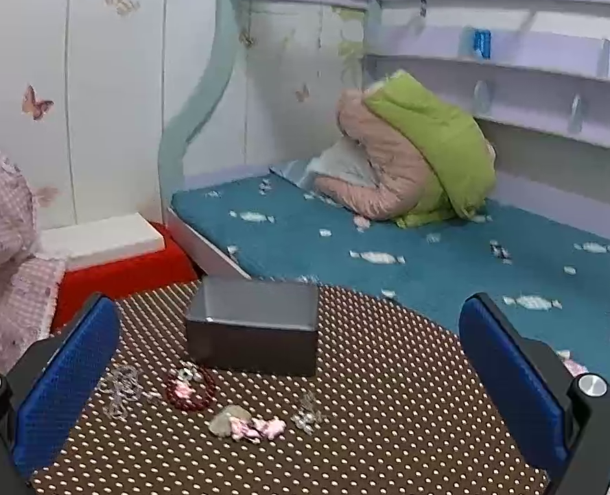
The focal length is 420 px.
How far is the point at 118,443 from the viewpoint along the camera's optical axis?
0.345m

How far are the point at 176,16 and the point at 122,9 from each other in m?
0.233

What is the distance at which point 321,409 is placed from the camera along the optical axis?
41.6 centimetres

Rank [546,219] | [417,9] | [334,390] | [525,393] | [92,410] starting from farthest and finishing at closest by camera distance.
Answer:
[417,9] > [546,219] > [334,390] > [92,410] > [525,393]

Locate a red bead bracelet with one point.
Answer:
[190,387]

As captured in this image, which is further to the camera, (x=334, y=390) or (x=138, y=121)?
(x=138, y=121)

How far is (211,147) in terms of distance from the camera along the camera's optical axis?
1.783 m

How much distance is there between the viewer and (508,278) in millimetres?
1201

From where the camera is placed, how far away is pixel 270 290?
50.1 centimetres

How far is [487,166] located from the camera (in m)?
1.510

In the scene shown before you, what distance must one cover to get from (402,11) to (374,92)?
72.5cm

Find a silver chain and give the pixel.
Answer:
(125, 385)

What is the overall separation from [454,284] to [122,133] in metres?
1.323

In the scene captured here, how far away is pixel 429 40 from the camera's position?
5.965 feet

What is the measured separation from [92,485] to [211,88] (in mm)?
1643

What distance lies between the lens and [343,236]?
1.475 metres

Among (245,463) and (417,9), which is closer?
(245,463)

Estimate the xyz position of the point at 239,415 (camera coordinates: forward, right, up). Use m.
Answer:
(0.391, -0.061, -0.167)

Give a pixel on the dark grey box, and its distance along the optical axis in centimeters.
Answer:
[253,335], 43.6 centimeters

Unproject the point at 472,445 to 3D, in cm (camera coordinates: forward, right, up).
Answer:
(36.0, 16.2, -19.9)
